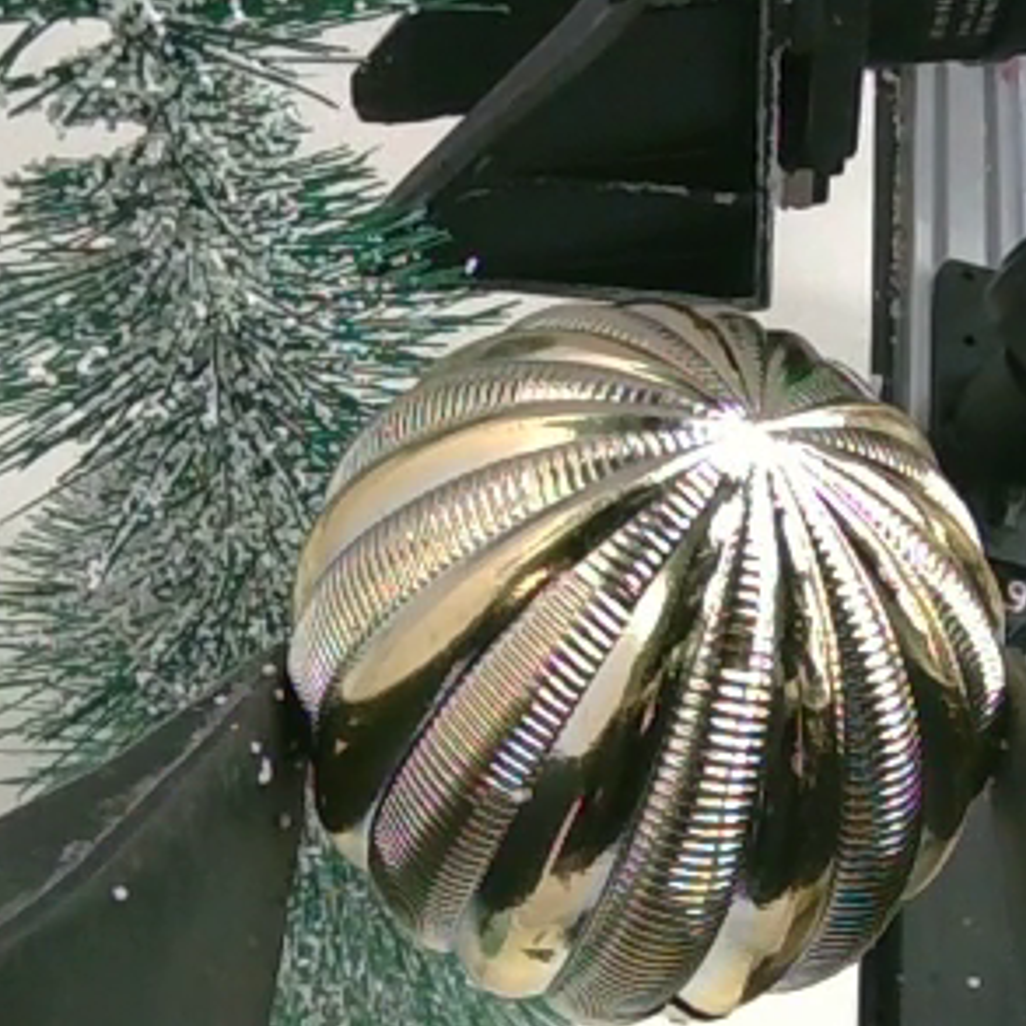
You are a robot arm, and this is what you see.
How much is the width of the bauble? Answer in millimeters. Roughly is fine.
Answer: 73
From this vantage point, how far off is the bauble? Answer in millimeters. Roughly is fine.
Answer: 124
